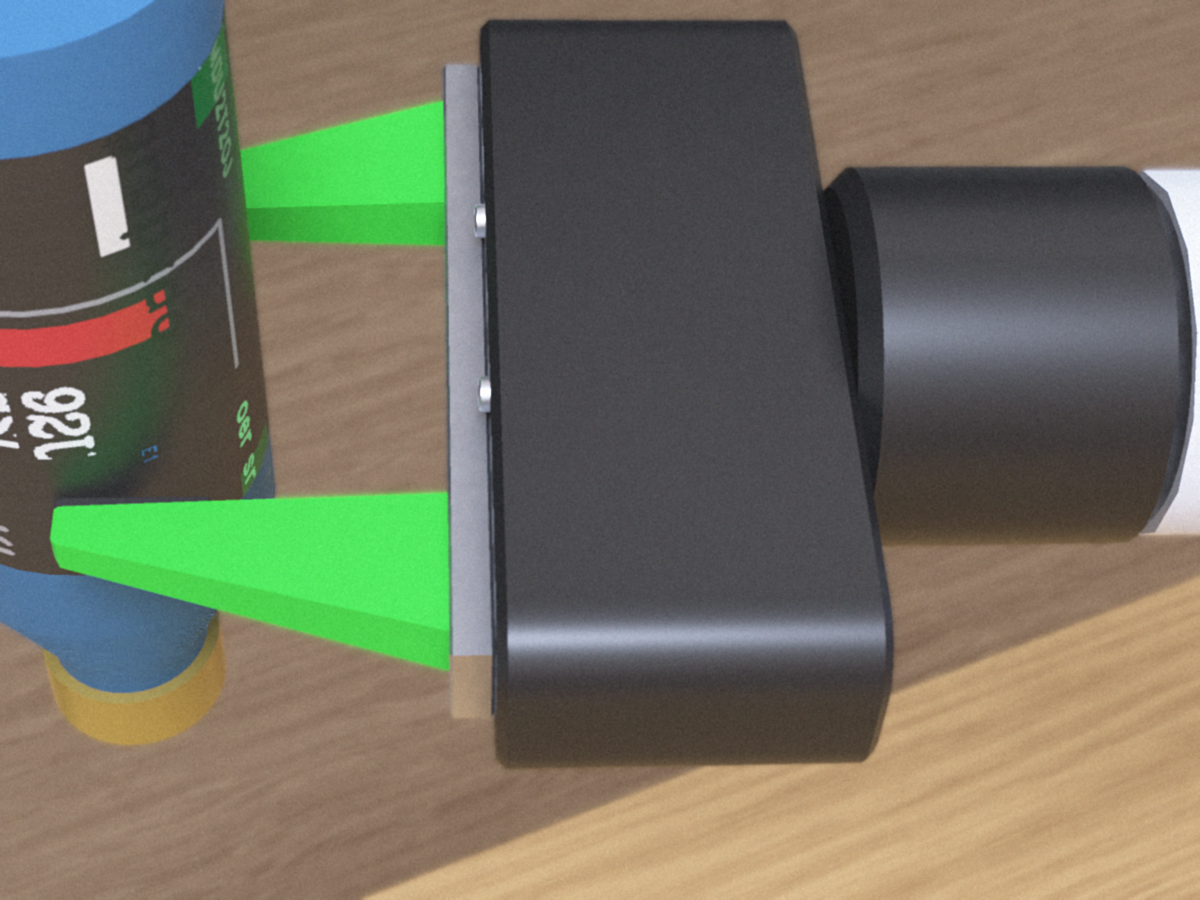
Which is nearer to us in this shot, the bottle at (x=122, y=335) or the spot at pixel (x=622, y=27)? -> The bottle at (x=122, y=335)
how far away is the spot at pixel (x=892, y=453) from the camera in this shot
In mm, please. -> Roughly 308 mm
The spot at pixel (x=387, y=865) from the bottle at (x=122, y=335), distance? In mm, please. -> Roughly 1244 mm
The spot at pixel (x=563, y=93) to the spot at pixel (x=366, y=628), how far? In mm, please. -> Roughly 95 mm
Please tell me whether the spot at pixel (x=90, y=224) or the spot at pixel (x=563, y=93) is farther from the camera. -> The spot at pixel (x=563, y=93)
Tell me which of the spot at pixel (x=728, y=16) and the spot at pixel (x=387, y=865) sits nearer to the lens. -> The spot at pixel (x=387, y=865)
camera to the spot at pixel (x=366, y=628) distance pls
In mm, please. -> Roughly 296 mm
